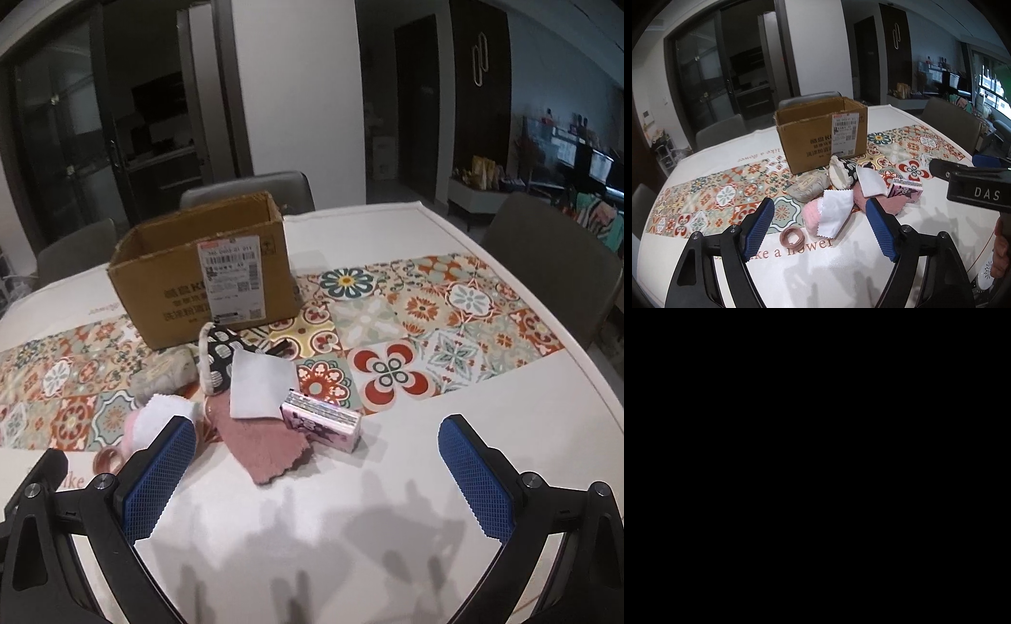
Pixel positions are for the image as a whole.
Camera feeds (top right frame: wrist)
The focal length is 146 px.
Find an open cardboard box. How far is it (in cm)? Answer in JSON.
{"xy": [821, 133], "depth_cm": 34.9}
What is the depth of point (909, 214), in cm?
25.2
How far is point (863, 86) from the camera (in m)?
3.201
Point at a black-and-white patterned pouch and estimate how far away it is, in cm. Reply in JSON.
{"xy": [842, 173], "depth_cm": 31.0}
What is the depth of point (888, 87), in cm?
228.5
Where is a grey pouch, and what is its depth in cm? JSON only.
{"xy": [809, 189], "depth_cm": 31.5}
